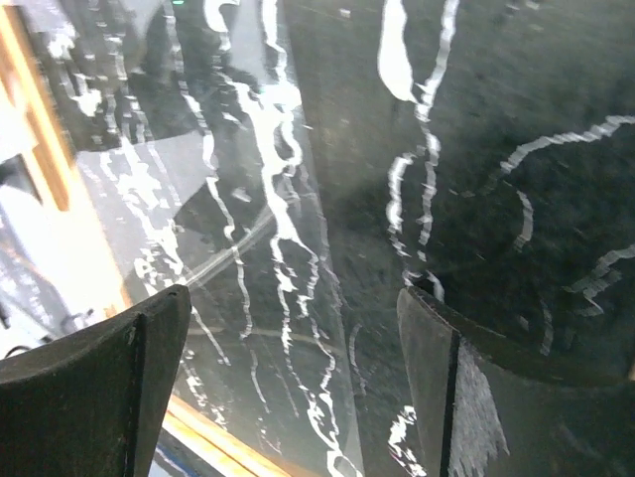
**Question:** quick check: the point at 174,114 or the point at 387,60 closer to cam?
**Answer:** point at 387,60

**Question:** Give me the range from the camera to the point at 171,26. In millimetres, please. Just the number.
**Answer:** 161

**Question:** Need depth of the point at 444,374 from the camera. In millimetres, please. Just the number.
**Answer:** 99

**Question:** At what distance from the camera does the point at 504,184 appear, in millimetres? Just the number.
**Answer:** 114

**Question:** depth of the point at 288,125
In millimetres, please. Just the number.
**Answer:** 149

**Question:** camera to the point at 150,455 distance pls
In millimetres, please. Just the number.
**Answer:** 111

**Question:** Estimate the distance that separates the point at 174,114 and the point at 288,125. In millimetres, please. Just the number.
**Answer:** 65

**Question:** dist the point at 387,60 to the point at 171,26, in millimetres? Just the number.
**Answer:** 92

